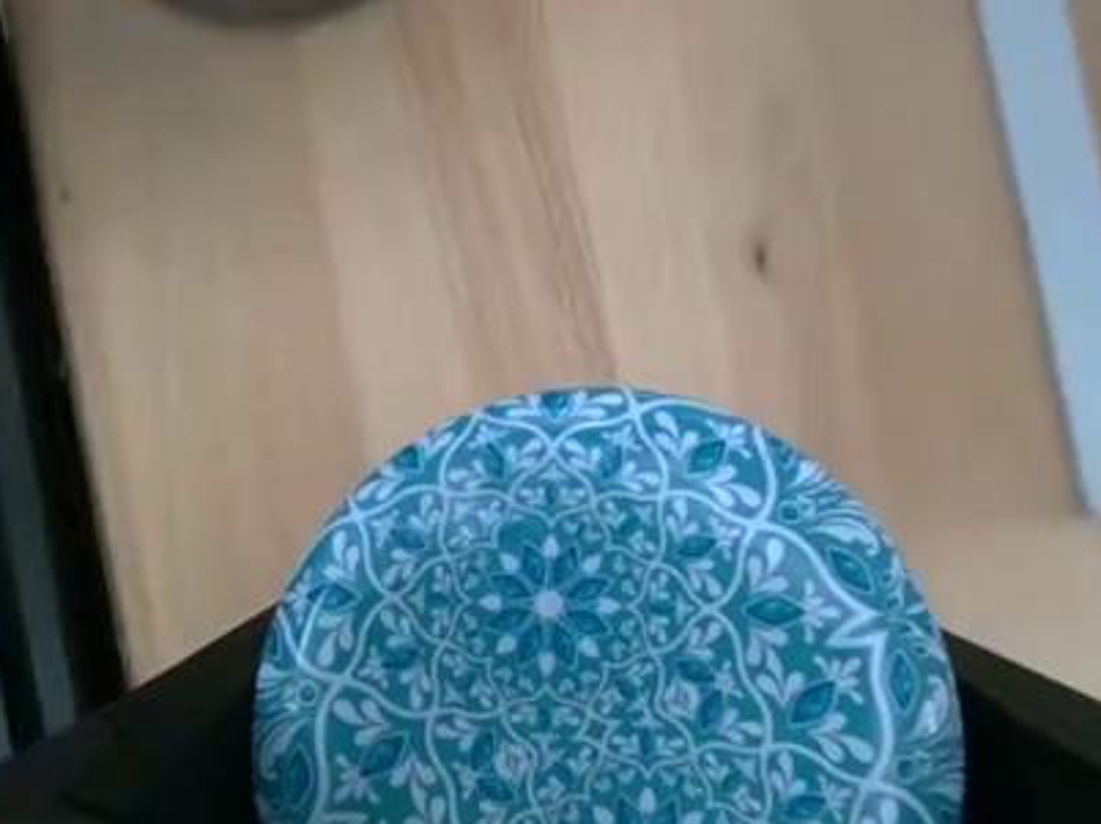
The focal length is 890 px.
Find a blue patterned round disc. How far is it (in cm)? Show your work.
Position in the image: (612, 729)
Opposite edges: (258, 688), (951, 684)
Span in the image = √((951 − 258)² + (688 − 684)²) = 693 px
Real span ≈ 5.8 cm
Depth = focal length × real span / span in the image = 890 × 5.8 / 693 = 7.4 cm
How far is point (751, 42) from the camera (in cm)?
15.7
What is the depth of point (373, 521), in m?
0.08
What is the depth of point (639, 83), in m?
0.16
